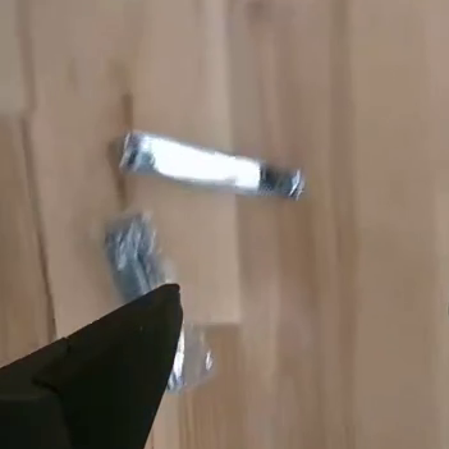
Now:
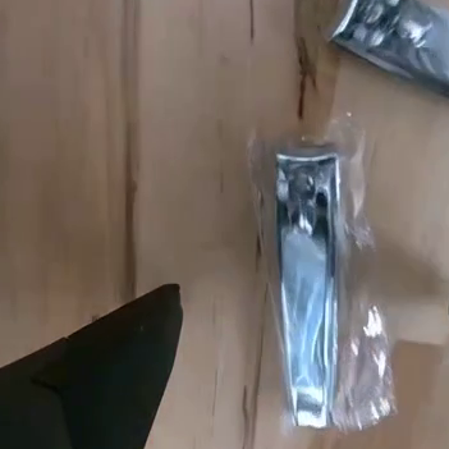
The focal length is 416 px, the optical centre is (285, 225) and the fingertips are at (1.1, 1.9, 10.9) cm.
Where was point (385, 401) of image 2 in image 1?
[211, 364]
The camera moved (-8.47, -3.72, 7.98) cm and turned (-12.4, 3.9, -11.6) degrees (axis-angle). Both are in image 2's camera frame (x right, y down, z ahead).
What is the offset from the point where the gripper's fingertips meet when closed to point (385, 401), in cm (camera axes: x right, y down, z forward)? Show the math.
In image 1: (211, 364)
Lens distortion: small
With the camera's turn undone = (211, 364) rotated by (12.4, -3.9, 11.6) degrees = (168, 252)
Parallax in x = 168 - 385 = -217 px
Pixels from centre = 168 - 285 = -117 px
Depth = (focal length * move right - pixels from centre * move ahead) / parallax = (416 * (-8.47) - (-117) * 7.98) / (-217) = (-3523.52 - (-933.66)) / (-217) = -2589.86 / (-217) = 11.9 cm
Right of the camera = (x - centre x) * depth / focal length = (385 - 285) * 11.9 / 416 = 2.9 cm
Down from the camera = (y - centre y) * depth / focal length = (401 - 225) * 11.9 / 416 = 5.0 cm
From the fingertips = (right, down, depth) - fingertips = (2.9, 5.0, 11.9) - (1.1, 1.9, 10.9) = (1.8, 3.1, 1.0) cm
Between the fingers? no
